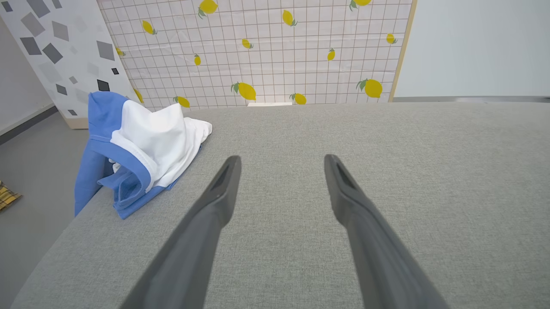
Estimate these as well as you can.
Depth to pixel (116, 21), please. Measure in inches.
33.4 inches
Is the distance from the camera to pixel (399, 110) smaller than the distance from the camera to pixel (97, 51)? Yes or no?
yes
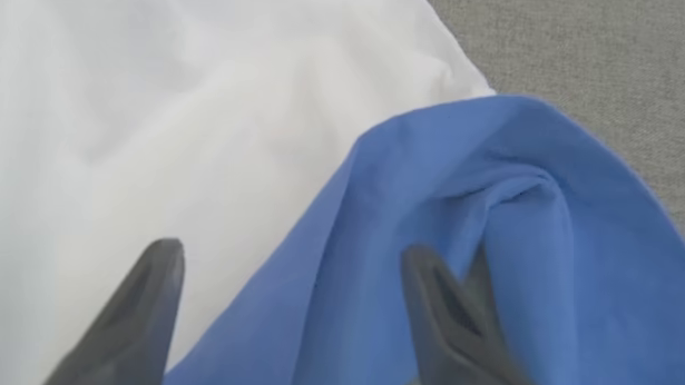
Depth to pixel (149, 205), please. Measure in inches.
7.2 inches
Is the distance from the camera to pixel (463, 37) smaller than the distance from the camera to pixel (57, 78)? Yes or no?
no
